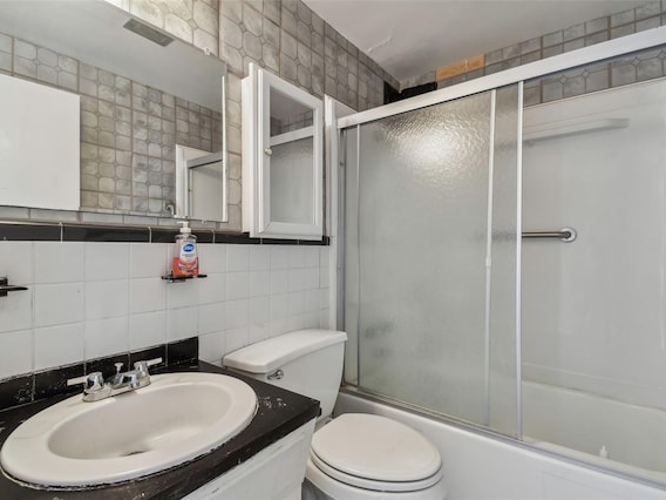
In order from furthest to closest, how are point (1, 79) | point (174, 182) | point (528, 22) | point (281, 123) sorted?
point (528, 22) → point (281, 123) → point (174, 182) → point (1, 79)

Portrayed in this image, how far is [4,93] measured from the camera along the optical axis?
780 mm

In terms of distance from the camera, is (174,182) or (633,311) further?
(633,311)

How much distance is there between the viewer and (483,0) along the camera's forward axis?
1.53 meters

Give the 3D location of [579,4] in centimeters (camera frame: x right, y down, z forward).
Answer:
(115, -115, 154)

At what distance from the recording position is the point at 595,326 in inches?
63.4

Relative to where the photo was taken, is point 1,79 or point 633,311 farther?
point 633,311

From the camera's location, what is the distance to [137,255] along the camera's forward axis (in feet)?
3.18

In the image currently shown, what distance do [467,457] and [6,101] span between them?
1694mm

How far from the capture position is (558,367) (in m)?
1.69

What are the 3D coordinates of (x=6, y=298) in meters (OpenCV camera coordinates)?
(-0.70, 0.11, 0.77)

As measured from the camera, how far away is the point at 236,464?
0.62 m

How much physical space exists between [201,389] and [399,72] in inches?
84.0

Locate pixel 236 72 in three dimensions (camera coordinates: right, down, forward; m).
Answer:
(-0.36, -0.66, 1.28)

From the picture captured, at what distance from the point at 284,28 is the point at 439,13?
2.47ft

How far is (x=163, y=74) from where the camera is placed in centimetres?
106

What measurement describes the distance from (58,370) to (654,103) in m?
2.38

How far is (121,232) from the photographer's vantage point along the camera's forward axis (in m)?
0.93

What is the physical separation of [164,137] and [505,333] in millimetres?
1308

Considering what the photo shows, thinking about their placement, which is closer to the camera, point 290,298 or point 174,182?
point 174,182

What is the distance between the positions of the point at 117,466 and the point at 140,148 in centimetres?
79

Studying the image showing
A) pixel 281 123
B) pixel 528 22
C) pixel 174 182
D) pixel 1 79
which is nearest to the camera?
pixel 1 79

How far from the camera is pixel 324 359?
135cm
